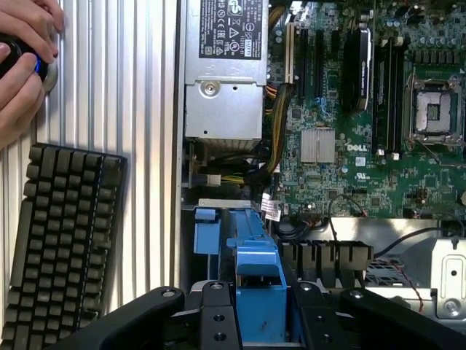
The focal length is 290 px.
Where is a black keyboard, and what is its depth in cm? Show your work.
Location: (71, 204)
Opposite edges: (16, 245), (106, 260)
Size in pixels = √((106 − 16)² + (260 − 245)²) = 91 px
Real size ≈ 11.9 cm
Distance from the camera = focal length × real size ÷ size in pixels = 290 × 11.9 ÷ 91 = 37.9 cm
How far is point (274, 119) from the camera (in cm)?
30.2
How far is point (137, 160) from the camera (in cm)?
40.5
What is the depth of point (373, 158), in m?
0.383
